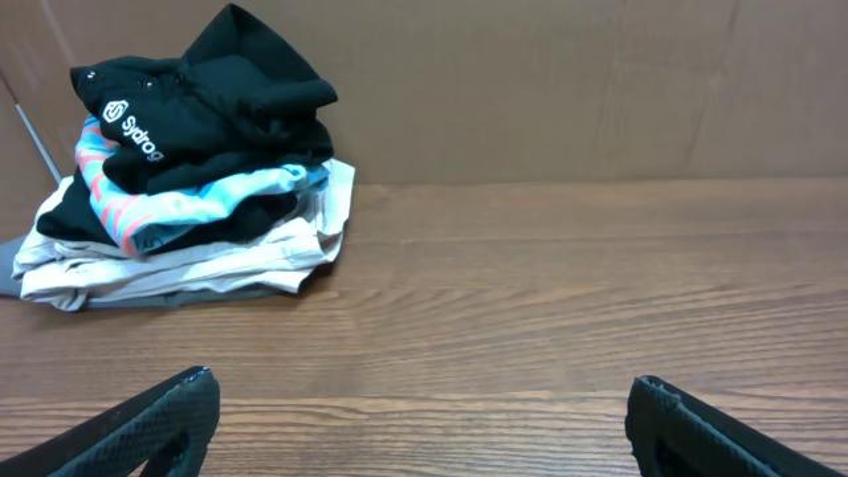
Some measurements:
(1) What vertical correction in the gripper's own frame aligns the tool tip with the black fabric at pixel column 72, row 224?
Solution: down by 0.065 m
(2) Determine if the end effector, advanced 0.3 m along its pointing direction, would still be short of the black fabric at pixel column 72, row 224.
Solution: no
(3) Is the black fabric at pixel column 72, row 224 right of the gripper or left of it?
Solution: left
